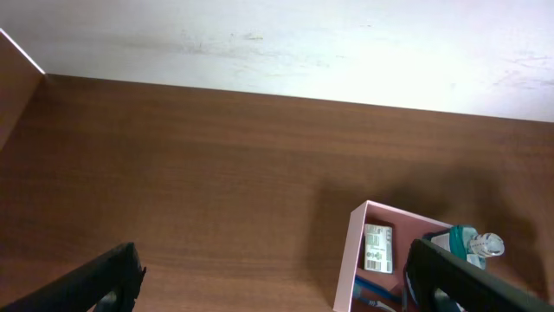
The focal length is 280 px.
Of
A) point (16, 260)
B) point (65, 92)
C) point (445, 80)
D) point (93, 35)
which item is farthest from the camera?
point (65, 92)

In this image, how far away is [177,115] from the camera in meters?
0.665

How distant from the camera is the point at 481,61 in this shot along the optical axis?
1.852ft

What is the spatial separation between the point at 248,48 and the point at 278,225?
36.7 centimetres

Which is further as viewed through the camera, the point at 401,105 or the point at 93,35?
the point at 401,105

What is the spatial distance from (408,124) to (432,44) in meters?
0.213

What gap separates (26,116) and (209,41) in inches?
18.48

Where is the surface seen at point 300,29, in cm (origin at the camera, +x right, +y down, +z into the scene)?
(4.2, -23.9, 52.6)

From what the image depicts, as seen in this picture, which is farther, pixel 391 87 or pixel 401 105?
pixel 401 105

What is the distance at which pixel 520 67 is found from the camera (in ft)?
1.867

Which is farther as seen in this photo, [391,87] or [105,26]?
[391,87]

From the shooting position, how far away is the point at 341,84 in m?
0.661

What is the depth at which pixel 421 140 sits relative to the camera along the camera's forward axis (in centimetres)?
67.9

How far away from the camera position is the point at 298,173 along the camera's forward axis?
0.621 meters

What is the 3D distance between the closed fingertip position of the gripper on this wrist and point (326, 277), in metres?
0.488

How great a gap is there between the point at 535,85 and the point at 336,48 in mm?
459

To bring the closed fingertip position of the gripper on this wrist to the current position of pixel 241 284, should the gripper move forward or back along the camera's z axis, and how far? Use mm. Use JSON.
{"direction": "forward", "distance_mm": 422}

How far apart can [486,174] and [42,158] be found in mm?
998

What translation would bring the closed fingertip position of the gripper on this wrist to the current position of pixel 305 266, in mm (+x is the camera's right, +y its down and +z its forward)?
(52, 177, 443)

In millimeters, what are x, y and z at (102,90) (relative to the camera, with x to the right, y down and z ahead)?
(-432, -162, 684)

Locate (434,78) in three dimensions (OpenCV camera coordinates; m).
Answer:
(0.345, -0.173, 0.618)

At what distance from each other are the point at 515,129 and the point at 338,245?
0.569m

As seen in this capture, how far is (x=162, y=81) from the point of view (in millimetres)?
698

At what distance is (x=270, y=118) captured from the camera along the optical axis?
0.680 metres

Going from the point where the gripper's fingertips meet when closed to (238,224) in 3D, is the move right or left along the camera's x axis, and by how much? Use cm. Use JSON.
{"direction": "left", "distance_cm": 7.9}

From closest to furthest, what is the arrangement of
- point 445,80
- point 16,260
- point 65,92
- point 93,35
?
point 16,260 < point 93,35 < point 445,80 < point 65,92

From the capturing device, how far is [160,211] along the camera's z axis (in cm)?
56.6
